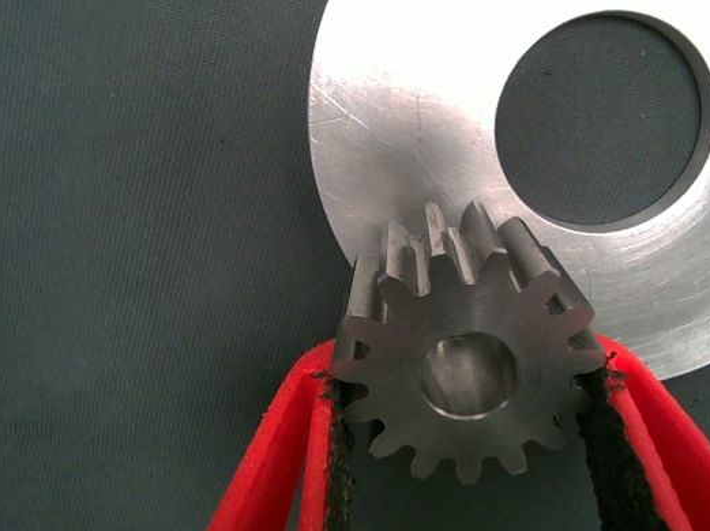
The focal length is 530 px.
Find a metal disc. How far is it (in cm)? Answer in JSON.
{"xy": [427, 29], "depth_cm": 10.3}
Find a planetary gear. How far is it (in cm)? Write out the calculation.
Pixel: (457, 353)
Opposite edges: (351, 292), (576, 399)
Size in pixels = sqrt((576 - 351)^2 + (399 - 292)^2) = 249 px
Actual size ≈ 3.9 cm
Distance = focal length * actual size / size in pixels = 530 * 3.9 / 249 = 8.3 cm
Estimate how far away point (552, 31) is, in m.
0.107
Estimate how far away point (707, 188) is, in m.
0.112
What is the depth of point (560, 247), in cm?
11.5
